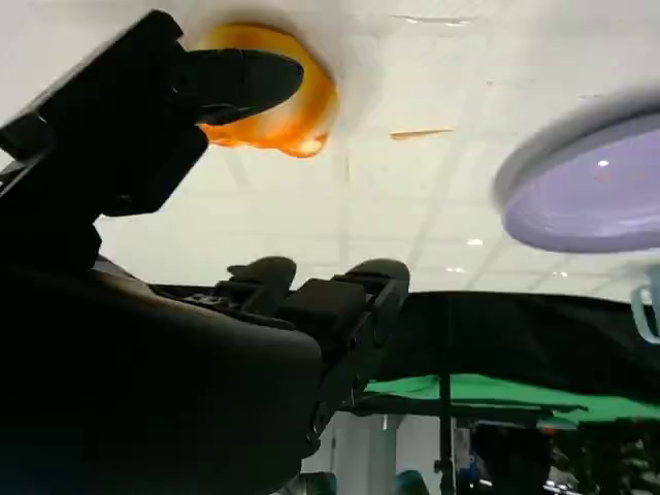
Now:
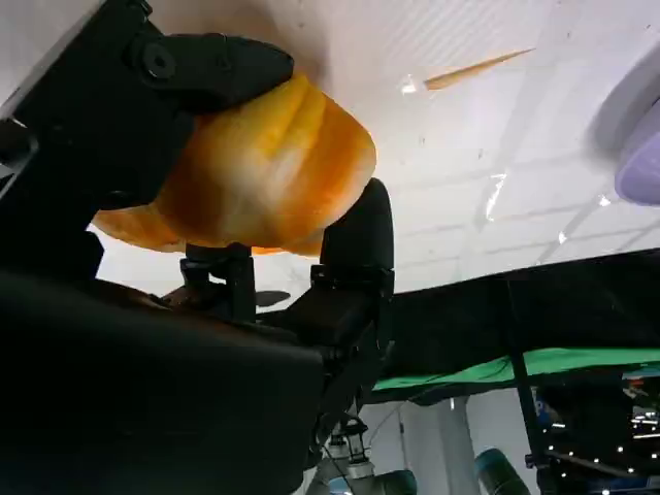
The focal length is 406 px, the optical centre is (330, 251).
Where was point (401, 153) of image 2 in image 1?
[371, 175]
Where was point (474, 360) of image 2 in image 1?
[408, 372]
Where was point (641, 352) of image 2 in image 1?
[546, 391]
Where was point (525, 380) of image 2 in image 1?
[448, 401]
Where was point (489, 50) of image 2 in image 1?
[429, 124]
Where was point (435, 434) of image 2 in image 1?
[364, 453]
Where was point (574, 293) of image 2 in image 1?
[502, 331]
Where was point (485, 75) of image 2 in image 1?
[426, 138]
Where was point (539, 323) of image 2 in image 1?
[468, 351]
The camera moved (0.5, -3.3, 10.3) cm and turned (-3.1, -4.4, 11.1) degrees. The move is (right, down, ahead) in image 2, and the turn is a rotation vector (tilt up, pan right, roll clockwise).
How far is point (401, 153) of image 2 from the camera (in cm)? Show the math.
Same point in image 1: (371, 175)
Lens distortion: small
Without the rotation = (371, 175) rotated by (3.1, 4.4, -11.1) degrees = (385, 142)
Shift in x = 385 - 401 = -16 px
Pixels from centre = 385 - 330 = 55 px
Depth = (focal length * move right - pixels from centre * move ahead) / shift = (406 * 0.5 - 55 * 10.3) / (-16) = (203 - 566.5) / (-16) = -363.5 / (-16) = 22.7 cm
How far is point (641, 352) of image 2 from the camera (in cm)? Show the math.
Same point in image 1: (546, 391)
Lens distortion: small
Without the rotation = (546, 391) rotated by (3.1, 4.4, -11.1) degrees = (606, 325)
Shift in x = 606 - 641 = -35 px
Pixels from centre = 606 - 330 = 276 px
Depth = (focal length * move right - pixels from centre * move ahead) / shift = (406 * 0.5 - 276 * 10.3) / (-35) = (203 - 2842.8) / (-35) = -2639.8 / (-35) = 75.4 cm
